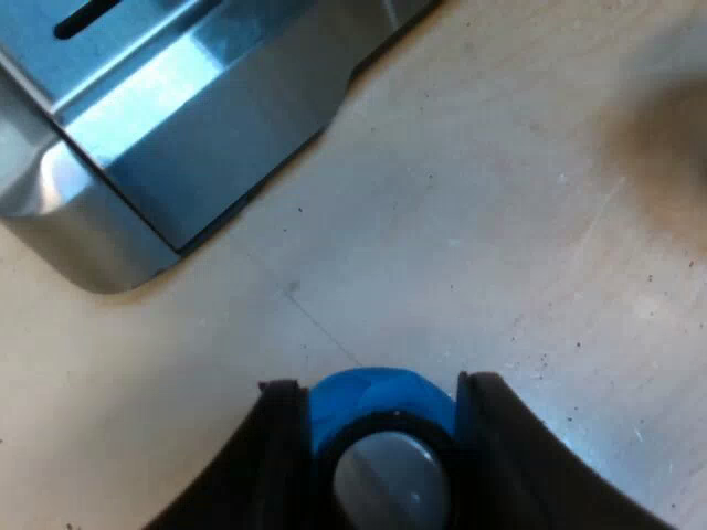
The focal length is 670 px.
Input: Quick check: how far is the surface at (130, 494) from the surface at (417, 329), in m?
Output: Roughly 0.085 metres in a straight line.
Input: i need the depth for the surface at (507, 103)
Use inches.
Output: Estimated at 8.0 inches.
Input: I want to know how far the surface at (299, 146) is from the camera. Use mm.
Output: It's 180 millimetres away.
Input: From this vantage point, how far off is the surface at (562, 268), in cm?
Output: Somewhere near 18.8 centimetres.
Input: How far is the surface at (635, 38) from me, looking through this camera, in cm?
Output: The surface at (635, 38) sits about 20.9 centimetres away.
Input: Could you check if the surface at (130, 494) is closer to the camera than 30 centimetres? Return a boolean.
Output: True
